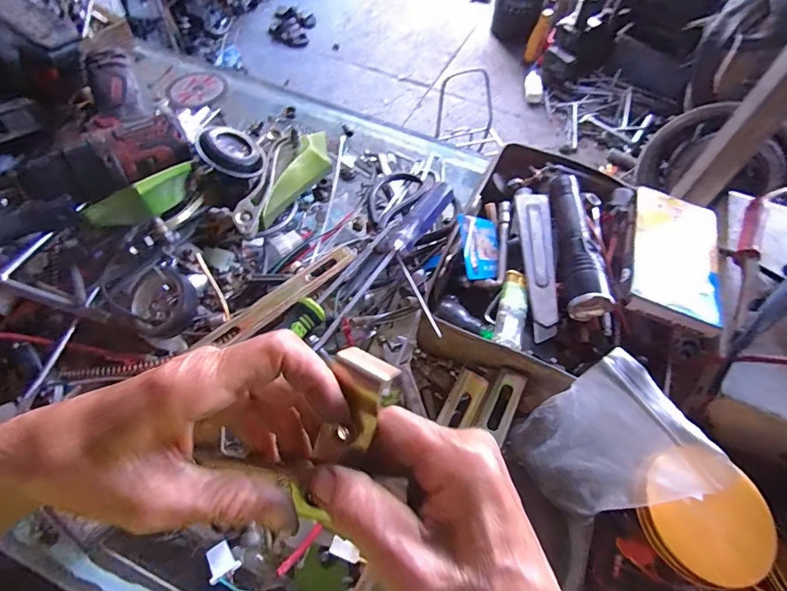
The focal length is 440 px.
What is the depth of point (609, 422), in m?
0.289
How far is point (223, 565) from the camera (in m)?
0.301
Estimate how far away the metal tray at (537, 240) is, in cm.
40.4
